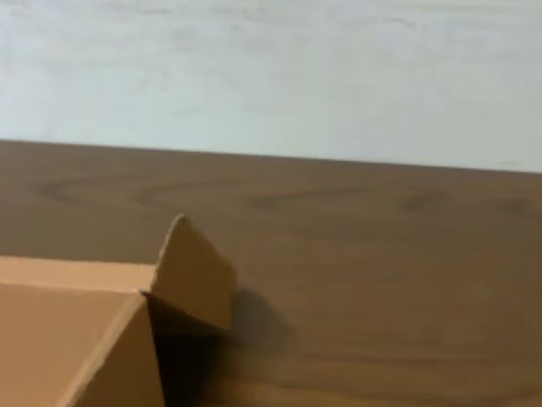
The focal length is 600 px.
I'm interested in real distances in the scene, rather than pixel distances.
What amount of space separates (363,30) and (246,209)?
193mm

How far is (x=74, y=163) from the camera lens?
625 millimetres

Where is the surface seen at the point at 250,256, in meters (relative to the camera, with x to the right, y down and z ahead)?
(-0.014, 0.040, 0.461)

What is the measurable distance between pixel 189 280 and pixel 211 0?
34.4cm

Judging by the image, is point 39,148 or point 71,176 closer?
point 71,176

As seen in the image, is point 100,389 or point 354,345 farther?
point 354,345

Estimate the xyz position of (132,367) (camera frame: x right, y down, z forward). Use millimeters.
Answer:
(-53, 65, 243)

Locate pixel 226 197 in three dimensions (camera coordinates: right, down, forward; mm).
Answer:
(-37, -5, 550)

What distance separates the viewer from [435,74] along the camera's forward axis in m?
0.550

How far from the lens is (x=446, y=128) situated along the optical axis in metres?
0.571

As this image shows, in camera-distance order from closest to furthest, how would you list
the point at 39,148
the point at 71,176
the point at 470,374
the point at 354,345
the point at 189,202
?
the point at 470,374
the point at 354,345
the point at 189,202
the point at 71,176
the point at 39,148

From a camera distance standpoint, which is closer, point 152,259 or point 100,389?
point 100,389

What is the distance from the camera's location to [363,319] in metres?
0.387

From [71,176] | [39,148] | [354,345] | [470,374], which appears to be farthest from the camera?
[39,148]

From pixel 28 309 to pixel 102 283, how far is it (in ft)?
0.449

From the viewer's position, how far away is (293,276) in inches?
17.13

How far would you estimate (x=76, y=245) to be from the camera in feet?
1.599

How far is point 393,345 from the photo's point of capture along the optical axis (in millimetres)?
362

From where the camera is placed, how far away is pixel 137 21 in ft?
1.934

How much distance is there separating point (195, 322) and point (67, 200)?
26.9cm

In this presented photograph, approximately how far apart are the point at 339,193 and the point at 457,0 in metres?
0.199

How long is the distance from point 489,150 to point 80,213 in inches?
14.89

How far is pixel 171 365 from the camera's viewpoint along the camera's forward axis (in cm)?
35.9
